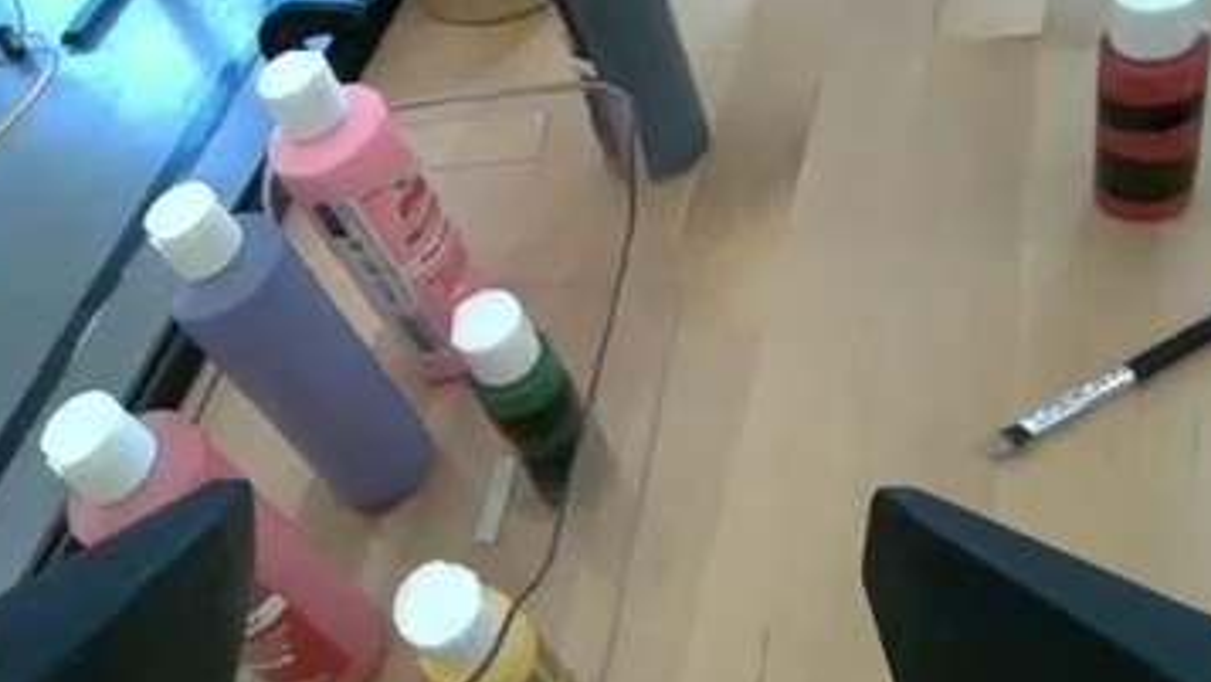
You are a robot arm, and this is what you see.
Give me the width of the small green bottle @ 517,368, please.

Around 0.032 m.

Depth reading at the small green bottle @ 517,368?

Around 0.376 m.

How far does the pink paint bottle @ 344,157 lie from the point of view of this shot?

Around 0.405 m.

